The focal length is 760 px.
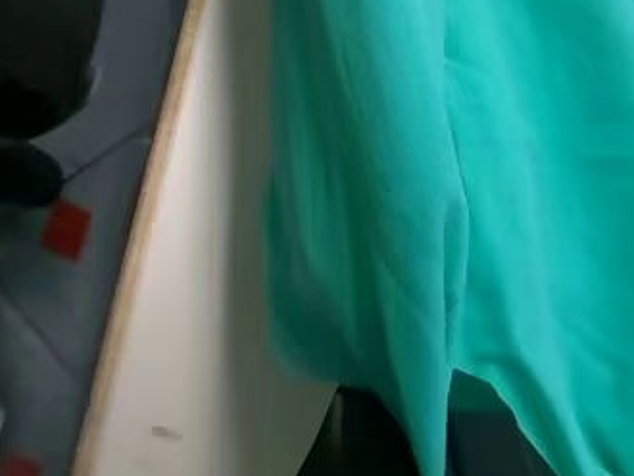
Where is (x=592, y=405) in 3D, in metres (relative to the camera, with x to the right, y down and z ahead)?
(0.038, 0.023, 0.101)

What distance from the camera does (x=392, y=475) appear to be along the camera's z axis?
0.218 ft

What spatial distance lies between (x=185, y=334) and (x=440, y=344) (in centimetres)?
4.8

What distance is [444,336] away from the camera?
7.2cm

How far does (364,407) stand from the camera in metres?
0.073

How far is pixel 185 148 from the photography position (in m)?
0.115

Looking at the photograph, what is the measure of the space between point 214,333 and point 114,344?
0.014 metres

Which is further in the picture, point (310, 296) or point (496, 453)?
point (310, 296)

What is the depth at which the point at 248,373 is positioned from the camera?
110mm

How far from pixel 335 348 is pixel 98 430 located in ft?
0.125

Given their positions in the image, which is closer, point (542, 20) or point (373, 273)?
point (373, 273)

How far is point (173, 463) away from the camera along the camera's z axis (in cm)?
10.4

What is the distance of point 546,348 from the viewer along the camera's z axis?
9.9 centimetres

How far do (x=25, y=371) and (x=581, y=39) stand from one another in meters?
0.707

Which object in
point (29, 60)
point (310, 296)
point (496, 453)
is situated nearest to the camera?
point (496, 453)

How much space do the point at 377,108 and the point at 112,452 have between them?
6.0 cm

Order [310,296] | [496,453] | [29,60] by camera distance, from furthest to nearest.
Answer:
[29,60] > [310,296] > [496,453]

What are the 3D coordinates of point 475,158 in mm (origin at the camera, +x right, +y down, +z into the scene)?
(22, -11, 105)

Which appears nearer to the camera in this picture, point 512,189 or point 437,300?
point 437,300

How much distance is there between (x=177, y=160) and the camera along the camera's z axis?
0.376 feet

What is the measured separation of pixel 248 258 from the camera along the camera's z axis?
4.47 inches

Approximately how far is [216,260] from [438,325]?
0.161 feet

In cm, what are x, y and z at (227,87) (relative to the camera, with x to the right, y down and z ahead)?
(-1.4, -2.3, 11.9)
